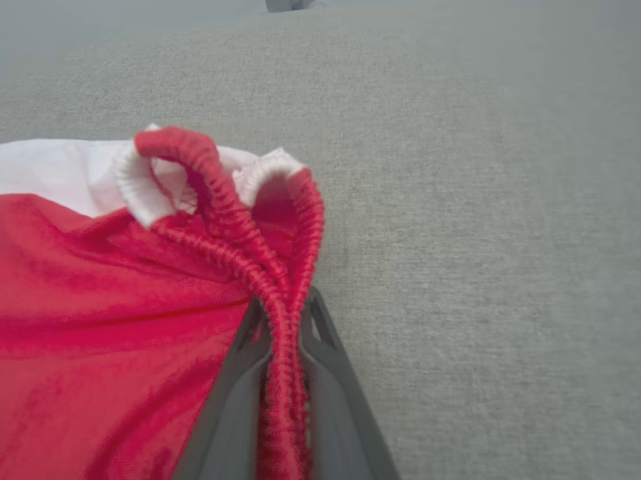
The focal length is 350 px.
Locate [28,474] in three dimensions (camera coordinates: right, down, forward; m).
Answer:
(-0.082, 0.066, 0.082)

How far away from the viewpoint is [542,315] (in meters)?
0.11

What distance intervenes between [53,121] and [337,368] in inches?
8.72

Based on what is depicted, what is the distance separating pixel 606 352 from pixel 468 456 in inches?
2.08

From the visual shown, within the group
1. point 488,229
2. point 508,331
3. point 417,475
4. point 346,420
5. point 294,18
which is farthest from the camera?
point 294,18

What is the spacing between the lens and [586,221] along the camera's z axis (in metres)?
0.13

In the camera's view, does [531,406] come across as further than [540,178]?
No

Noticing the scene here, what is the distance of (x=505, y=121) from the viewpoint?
166mm

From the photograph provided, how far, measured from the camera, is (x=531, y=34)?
212 mm

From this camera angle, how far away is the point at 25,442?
0.284ft

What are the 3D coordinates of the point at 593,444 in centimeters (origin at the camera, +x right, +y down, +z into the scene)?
(7.2, 5.4, 9.4)

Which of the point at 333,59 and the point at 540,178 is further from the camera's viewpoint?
the point at 333,59

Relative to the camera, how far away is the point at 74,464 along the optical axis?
84mm

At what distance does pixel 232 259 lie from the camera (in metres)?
0.10

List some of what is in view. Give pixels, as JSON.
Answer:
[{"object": "ribbed red waistband", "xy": [281, 316]}]

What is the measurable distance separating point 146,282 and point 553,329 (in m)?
0.13

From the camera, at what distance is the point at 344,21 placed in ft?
0.78

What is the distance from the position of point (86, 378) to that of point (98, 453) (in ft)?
0.08
